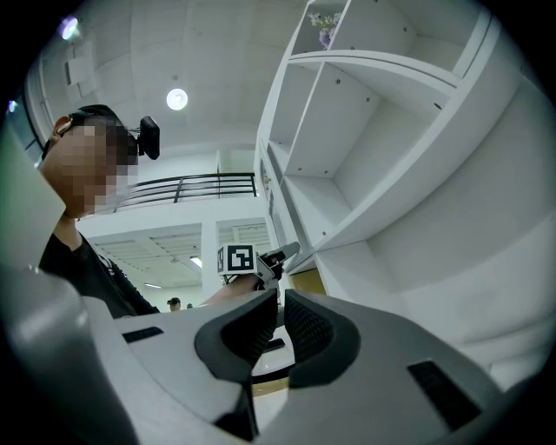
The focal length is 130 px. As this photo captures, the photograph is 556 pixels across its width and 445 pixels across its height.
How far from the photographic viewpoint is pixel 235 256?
0.255 m

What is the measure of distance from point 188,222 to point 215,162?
239.0 cm

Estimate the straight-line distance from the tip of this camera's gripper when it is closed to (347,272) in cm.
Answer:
32.7

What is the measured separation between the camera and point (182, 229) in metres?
1.905

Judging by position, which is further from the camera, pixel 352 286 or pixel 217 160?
pixel 217 160

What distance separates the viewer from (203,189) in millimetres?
2471

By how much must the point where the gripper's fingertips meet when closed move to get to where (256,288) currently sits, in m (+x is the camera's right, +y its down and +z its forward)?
(-0.046, 0.097, 0.172)

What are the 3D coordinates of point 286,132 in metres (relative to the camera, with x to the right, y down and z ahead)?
(0.036, -0.500, 0.643)

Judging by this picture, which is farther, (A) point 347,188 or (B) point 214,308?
(A) point 347,188

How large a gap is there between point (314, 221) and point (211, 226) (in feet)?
6.186

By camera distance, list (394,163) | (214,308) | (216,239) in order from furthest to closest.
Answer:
(216,239), (394,163), (214,308)

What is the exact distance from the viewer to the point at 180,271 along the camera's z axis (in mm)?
3838

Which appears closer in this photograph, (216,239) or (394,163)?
(394,163)

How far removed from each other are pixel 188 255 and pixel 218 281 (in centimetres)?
246.6

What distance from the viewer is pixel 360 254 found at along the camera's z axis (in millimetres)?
393

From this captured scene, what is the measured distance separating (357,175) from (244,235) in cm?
283.2

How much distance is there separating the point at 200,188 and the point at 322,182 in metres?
2.722

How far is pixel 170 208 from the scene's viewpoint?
1.867 m

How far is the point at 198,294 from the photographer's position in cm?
432.8

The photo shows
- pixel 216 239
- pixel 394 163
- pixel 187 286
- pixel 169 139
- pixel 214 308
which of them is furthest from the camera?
pixel 187 286

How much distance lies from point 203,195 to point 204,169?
1.344 m

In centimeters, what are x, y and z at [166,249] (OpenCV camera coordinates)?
(-291.5, 67.8, 272.1)

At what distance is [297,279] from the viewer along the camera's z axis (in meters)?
0.529

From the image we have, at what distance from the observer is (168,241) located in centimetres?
251.1

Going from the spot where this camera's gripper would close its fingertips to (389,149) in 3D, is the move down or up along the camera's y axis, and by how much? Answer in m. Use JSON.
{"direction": "up", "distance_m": 0.281}

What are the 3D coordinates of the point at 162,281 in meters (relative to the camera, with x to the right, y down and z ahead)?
(-4.565, 2.289, 3.858)

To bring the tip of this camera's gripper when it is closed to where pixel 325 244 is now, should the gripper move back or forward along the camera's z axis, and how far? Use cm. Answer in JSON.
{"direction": "forward", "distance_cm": 21.3}
